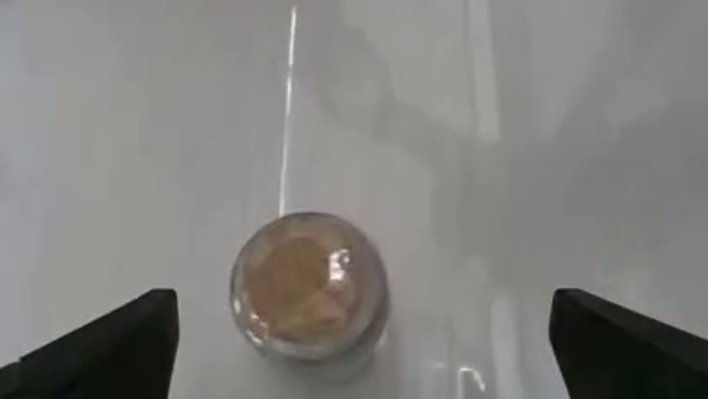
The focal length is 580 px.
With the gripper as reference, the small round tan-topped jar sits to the left.
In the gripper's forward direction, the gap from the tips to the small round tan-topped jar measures 2.3 cm.
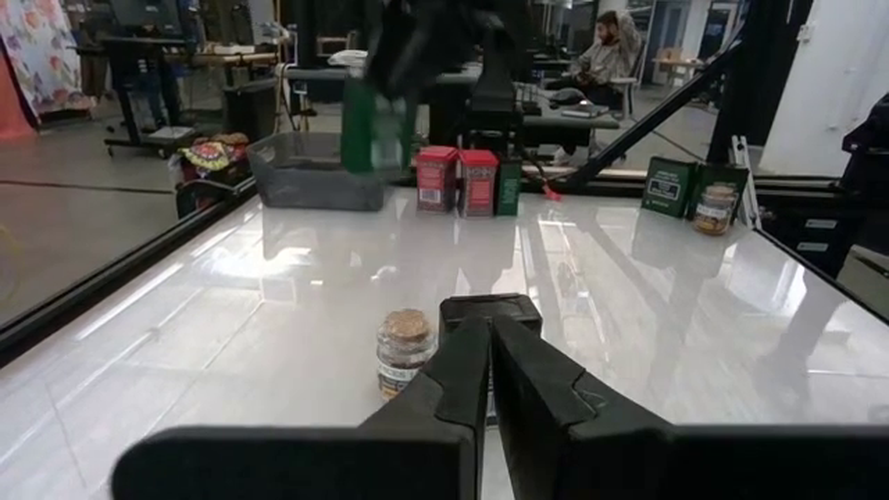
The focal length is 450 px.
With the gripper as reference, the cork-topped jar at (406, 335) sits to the left.
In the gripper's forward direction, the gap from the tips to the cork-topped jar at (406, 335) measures 14.8 cm.
